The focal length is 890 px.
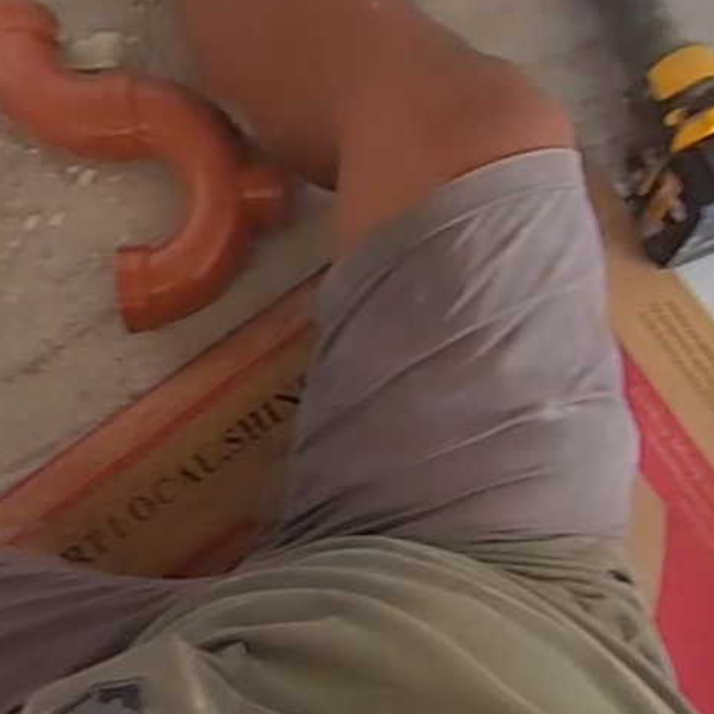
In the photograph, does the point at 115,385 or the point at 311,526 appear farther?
the point at 115,385

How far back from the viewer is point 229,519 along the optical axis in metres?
0.648

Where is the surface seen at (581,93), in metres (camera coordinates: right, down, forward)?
(0.168, -0.195, 0.697)

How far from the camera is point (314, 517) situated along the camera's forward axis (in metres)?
0.512

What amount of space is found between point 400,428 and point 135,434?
24.5cm

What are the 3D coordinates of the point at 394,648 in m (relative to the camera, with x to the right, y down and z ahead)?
(0.014, 0.108, 0.319)

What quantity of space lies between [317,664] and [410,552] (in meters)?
0.095

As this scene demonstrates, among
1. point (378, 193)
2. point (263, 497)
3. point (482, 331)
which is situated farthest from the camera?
point (263, 497)

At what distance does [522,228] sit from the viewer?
18.92 inches

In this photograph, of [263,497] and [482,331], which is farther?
[263,497]

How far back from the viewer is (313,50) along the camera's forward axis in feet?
1.792

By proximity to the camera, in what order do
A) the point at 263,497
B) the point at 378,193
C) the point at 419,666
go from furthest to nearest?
the point at 263,497 > the point at 378,193 > the point at 419,666

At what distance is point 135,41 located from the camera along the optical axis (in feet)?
2.317

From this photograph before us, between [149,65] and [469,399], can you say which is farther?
[149,65]

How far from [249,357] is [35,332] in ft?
0.558

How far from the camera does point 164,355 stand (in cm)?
67.9

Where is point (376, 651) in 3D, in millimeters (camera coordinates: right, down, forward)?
(7, 109, 319)

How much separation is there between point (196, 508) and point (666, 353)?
1.205 feet

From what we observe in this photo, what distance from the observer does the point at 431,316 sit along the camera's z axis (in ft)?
1.590

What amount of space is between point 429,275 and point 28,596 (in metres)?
0.290

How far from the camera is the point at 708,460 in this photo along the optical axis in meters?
0.660

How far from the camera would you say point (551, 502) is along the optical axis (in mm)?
475

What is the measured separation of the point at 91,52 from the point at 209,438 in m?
0.309
